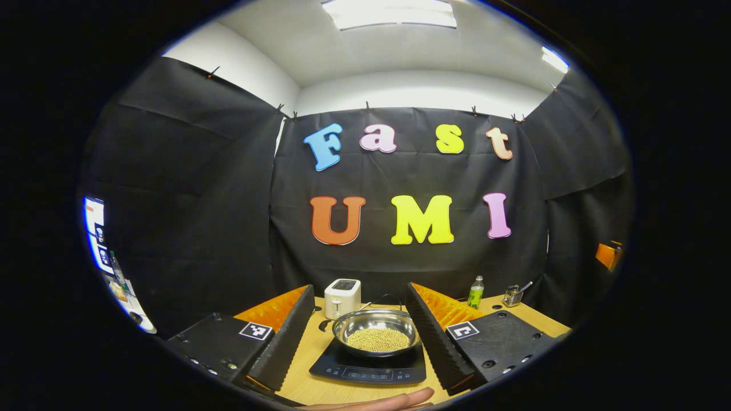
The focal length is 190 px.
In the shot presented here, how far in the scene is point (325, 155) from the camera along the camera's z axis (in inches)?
43.21

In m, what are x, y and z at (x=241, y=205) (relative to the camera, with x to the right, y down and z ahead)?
(-0.675, -0.018, 0.861)

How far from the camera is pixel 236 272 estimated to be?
748 mm

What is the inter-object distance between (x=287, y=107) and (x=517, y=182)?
8.513 feet

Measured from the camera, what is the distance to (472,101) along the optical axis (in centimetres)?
140.1

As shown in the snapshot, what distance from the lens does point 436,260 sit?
920 mm

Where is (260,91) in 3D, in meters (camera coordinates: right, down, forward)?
(-1.160, -1.505, 1.417)

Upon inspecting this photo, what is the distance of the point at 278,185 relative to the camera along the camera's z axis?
110.5cm

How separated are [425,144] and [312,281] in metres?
1.17

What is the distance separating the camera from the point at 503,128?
87.6 cm

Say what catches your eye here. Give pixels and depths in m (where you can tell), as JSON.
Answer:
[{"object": "induction cooktop", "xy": [368, 367]}, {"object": "pot", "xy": [377, 333], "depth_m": 0.438}, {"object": "table", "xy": [537, 315]}]

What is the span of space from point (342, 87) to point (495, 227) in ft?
8.24

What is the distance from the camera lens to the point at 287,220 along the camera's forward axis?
3.490 feet

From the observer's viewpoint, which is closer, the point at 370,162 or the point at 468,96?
the point at 370,162

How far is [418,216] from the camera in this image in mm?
968

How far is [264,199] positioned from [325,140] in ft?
1.90

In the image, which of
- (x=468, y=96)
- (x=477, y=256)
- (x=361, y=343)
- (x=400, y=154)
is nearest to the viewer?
(x=361, y=343)

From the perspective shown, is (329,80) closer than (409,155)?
No
